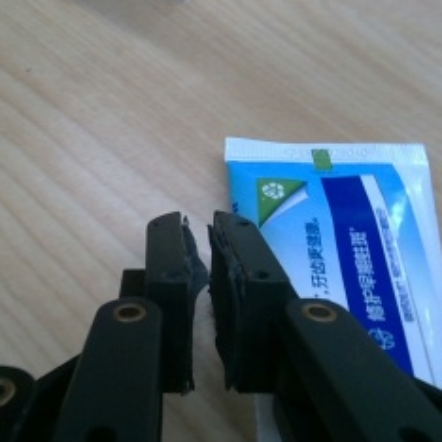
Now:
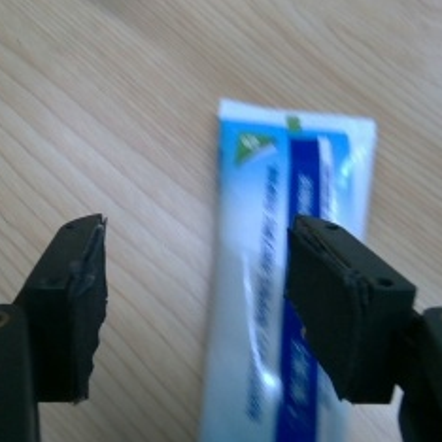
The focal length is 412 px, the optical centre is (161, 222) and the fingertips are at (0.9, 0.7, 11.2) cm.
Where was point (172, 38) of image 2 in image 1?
[212, 59]
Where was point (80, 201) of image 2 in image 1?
[101, 263]
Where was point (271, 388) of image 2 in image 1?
out of view
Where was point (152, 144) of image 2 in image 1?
[189, 189]
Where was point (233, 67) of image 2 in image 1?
[288, 90]
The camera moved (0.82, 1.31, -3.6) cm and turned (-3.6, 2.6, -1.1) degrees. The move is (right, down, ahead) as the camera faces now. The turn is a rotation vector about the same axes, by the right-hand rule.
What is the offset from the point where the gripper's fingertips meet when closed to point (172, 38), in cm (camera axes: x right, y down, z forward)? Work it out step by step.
Same point in image 1: (212, 59)
Lens distortion: small
Without the rotation = (212, 59) rotated by (3.6, -2.6, 1.1) degrees = (198, 30)
Shift in x = 198 − 172 = 26 px
Pixels from centre = 198 − 161 = 37 px
Depth = (focal length × move right − pixels from centre × move ahead) ÷ shift = (412 × 0.82 − 37 × (-3.6)) ÷ 26 = (337.84 − (-133.2)) ÷ 26 = 471.04 ÷ 26 = 18.1 cm
Right of the camera = (x − centre x) × depth ÷ focal length = (172 − 161) × 18.1 ÷ 412 = 0.5 cm
Down from the camera = (y − centre y) × depth ÷ focal length = (38 − 222) × 18.1 ÷ 412 = -8.1 cm
Offset = (right, down, depth) − fingertips = (0.5, -8.1, 18.1) − (0.9, 0.7, 11.2) = (-0.4, -8.8, 6.9) cm
If I closed now, would that point be between the fingertips? no
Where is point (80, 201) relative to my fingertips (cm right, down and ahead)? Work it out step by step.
Same point in image 1: (101, 263)
Lens distortion: small
Without the rotation = (101, 263) rotated by (3.6, -2.6, 1.1) degrees = (82, 236)
Shift in y = 236 − 201 = 35 px
Pixels from centre = 236 − 222 = 14 px
Depth = (focal length × move down − pixels from centre × move ahead) ÷ shift = (412 × 1.31 − 14 × (-3.6)) ÷ 35 = (539.72 − (-50.4)) ÷ 35 = 590.12 ÷ 35 = 16.9 cm
Right of the camera = (x − centre x) × depth ÷ focal length = (80 − 161) × 16.9 ÷ 412 = -3.3 cm
Down from the camera = (y − centre y) × depth ÷ focal length = (201 − 222) × 16.9 ÷ 412 = -0.9 cm
Offset = (right, down, depth) − fingertips = (-3.3, -0.9, 16.9) − (0.9, 0.7, 11.2) = (-4.2, -1.6, 5.7) cm
If I closed now, would that point be between the fingertips? no
